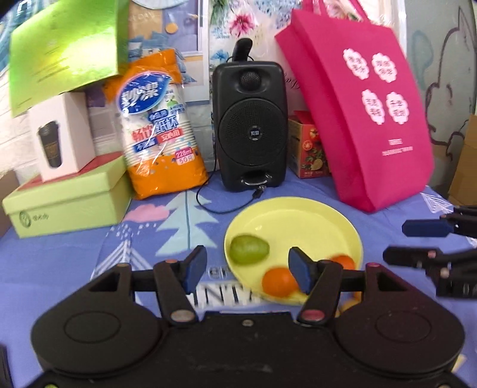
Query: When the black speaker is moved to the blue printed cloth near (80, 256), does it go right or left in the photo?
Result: left
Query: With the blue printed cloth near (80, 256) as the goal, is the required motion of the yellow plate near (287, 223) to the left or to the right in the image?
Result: left
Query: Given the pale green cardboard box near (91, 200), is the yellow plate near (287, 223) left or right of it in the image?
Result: right
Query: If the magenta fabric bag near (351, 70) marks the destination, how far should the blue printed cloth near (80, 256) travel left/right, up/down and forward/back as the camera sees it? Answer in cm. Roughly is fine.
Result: right: 49 cm; up: 36 cm; forward: 7 cm
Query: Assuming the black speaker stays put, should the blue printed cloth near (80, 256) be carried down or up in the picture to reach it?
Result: up
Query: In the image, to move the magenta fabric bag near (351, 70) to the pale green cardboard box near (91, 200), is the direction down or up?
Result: down
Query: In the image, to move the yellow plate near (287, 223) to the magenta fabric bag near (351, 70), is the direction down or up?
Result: up
